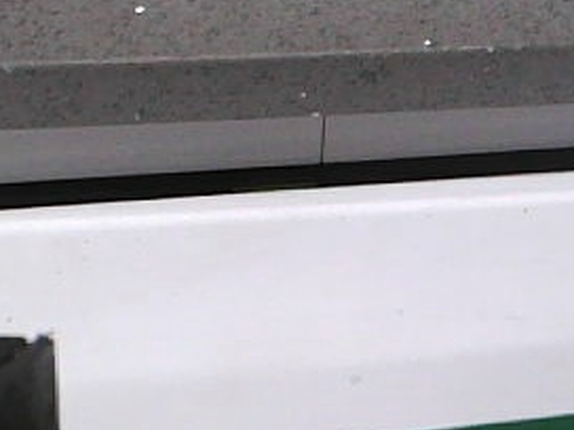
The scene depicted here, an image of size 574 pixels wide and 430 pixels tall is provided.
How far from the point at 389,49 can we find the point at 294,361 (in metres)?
0.15

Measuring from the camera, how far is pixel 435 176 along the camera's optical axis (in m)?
0.55

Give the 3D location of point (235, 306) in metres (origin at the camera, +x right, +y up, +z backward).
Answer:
(-0.024, -0.043, -0.492)

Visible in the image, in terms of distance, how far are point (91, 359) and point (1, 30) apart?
15.4 centimetres

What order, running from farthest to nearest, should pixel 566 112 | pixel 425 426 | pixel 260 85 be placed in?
pixel 566 112 > pixel 260 85 > pixel 425 426

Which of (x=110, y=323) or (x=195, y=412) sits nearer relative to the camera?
(x=195, y=412)

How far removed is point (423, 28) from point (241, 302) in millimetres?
156

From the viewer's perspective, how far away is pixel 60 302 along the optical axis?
1.620 feet

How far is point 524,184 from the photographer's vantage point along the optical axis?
54.6 cm

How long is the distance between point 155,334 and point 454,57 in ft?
0.62

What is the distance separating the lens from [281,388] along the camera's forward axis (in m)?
0.46

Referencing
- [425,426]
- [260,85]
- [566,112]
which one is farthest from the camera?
[566,112]

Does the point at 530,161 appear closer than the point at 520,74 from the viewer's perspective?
No

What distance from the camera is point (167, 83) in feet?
1.55

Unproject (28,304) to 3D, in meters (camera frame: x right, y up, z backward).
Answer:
(-0.119, -0.041, -0.493)

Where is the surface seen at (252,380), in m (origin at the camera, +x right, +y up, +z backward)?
(-0.015, -0.073, -0.465)

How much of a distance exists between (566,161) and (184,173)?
0.21m

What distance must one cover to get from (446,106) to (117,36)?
6.31 inches

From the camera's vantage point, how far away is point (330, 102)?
493 millimetres

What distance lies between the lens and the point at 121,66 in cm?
46.4

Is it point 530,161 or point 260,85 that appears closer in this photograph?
point 260,85

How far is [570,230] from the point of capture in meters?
0.53

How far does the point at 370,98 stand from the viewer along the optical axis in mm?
494
